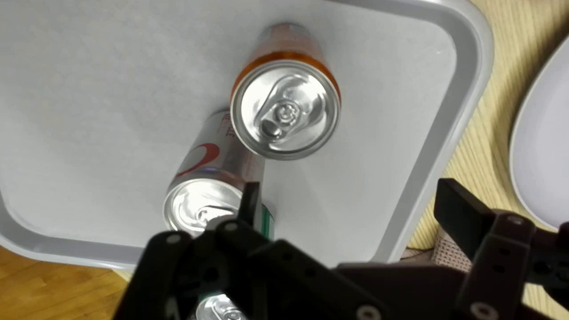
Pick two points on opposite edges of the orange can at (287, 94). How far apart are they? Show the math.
Actual span ≈ 5.4 cm
Endpoints: (243, 69), (337, 123)
Span in pixels = sqrt((337 - 243)^2 + (123 - 69)^2) = 108 px
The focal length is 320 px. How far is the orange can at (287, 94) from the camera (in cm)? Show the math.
Depth = focal length * actual span / span in pixels = 320 * 5.4 / 108 = 16.0 cm
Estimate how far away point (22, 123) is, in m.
0.27
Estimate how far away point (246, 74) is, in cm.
15.4
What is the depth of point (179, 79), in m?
0.25
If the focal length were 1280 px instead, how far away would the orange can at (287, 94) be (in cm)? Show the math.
Depth = focal length * actual span / span in pixels = 1280 * 5.4 / 108 = 64.0 cm
